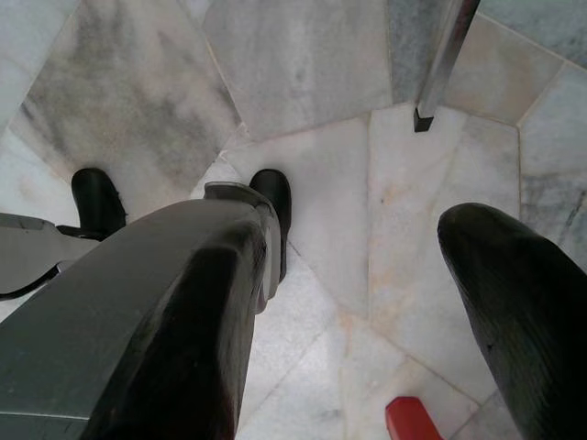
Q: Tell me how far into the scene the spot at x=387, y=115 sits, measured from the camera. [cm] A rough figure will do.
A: 58 cm
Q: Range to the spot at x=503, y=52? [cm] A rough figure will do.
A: 56 cm
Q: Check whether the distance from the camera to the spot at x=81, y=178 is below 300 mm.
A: No
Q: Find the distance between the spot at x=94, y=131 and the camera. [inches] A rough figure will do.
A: 24 in
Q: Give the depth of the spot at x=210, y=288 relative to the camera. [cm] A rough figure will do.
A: 6 cm
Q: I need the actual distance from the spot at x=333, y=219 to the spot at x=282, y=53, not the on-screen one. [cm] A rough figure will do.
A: 27 cm
